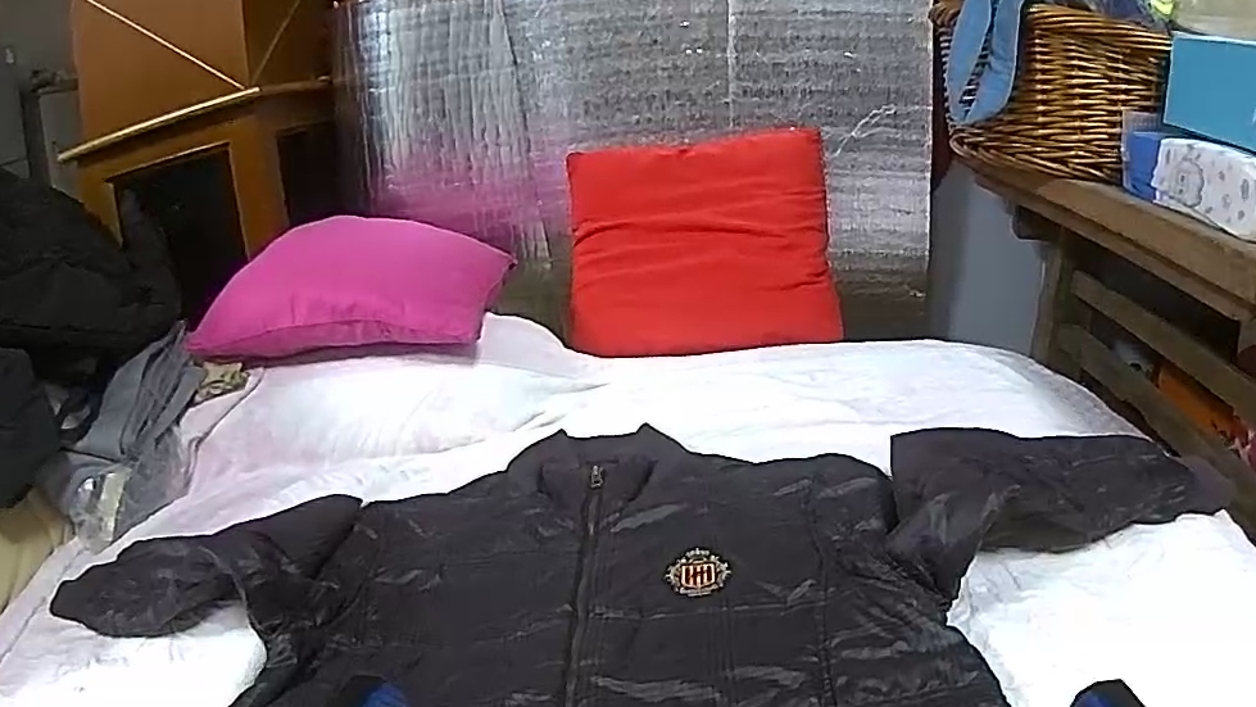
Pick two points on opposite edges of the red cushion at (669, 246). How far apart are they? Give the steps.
True span ≈ 39.7 cm
Opposite edges: (573, 255), (826, 233)
Span in pixels = √((826 - 573)² + (255 - 233)²) = 254 px
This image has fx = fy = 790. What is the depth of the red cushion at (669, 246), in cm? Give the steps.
Distance from the camera = focal length · true span / span in pixels = 790 · 39.7 / 254 = 123.5 cm
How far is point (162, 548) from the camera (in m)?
0.63
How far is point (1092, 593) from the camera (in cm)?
57.7
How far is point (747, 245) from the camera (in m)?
1.18
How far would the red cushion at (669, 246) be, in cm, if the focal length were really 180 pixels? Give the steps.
Distance from the camera = focal length · true span / span in pixels = 180 · 39.7 / 254 = 28.1 cm
